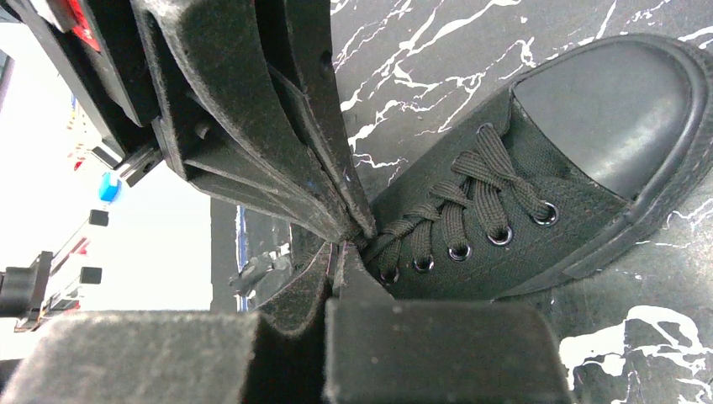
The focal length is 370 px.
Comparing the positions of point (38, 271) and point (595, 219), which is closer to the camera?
point (595, 219)

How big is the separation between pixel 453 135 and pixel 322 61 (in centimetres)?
8.6

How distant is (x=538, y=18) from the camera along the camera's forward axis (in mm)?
194

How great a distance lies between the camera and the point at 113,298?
0.555 metres

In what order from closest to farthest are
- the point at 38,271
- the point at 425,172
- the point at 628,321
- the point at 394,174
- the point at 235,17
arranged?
the point at 235,17, the point at 628,321, the point at 425,172, the point at 394,174, the point at 38,271

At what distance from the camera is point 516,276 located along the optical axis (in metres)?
0.140

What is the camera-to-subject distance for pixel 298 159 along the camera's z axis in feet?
0.393

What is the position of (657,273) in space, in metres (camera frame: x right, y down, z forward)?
(0.117, 0.026, 0.140)

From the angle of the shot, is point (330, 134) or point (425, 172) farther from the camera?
point (425, 172)

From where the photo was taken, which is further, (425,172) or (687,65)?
(425,172)

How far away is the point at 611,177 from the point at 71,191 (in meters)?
0.989

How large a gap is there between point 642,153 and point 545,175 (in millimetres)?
30

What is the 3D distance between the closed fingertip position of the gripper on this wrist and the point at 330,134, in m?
0.048

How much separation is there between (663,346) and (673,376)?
0.010 meters

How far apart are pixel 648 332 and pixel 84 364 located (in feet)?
0.577

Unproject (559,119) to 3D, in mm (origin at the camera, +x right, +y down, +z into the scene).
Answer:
(76, -32, 136)

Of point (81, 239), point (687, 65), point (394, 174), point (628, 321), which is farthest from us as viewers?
point (81, 239)

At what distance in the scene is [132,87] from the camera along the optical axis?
0.089m

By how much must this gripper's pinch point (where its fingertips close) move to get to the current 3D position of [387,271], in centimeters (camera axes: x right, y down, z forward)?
(2.1, 1.1, 0.8)

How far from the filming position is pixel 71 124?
0.660 meters

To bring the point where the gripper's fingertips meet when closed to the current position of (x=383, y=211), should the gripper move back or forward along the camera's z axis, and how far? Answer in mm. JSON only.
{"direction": "forward", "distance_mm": 42}

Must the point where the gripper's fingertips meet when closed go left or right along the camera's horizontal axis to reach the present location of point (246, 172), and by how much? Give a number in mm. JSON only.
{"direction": "left", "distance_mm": 33}

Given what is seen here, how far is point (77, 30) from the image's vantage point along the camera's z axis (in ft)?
0.245

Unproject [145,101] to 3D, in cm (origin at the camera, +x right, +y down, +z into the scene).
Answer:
(-5.6, -2.8, 9.6)

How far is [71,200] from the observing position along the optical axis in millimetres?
790

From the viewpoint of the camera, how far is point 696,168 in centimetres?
12.3

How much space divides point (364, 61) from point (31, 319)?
0.874 metres
